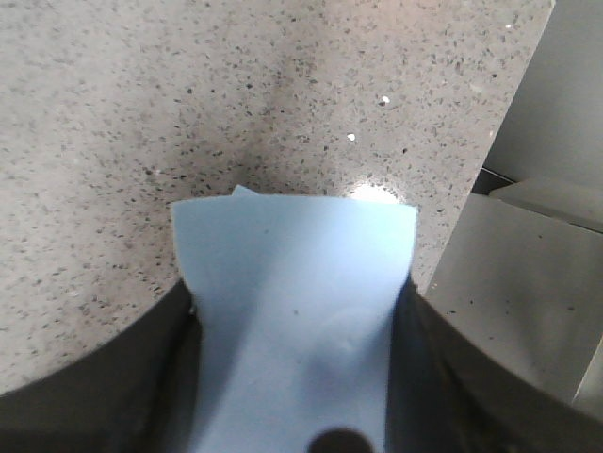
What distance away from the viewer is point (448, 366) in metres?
0.08

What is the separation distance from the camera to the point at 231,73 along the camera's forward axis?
23.1 cm

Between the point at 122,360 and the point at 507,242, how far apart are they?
0.79 meters

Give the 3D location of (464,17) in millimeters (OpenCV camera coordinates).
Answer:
(82, -94, 234)

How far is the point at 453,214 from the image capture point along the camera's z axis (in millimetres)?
232

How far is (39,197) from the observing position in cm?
22.8

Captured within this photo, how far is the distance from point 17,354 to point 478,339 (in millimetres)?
669

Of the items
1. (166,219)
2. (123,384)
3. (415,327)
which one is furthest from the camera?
(166,219)

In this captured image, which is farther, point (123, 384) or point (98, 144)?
point (98, 144)

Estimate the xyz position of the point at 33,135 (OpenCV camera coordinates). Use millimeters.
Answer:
(-132, -34, 229)

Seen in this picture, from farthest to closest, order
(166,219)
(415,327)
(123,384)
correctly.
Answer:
(166,219) > (415,327) > (123,384)

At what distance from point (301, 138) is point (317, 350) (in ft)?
0.47

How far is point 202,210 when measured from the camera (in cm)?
10.4

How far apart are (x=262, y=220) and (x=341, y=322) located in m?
0.03

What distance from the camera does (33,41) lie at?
0.754 feet

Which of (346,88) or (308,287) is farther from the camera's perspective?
(346,88)

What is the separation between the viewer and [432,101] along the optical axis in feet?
0.76

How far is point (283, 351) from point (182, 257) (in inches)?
1.23

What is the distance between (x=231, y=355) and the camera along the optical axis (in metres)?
0.10

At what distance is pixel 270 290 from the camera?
103mm

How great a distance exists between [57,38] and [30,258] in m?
0.11

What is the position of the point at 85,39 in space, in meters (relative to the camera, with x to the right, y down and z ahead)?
(-0.107, -0.082, 0.230)

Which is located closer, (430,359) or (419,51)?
(430,359)
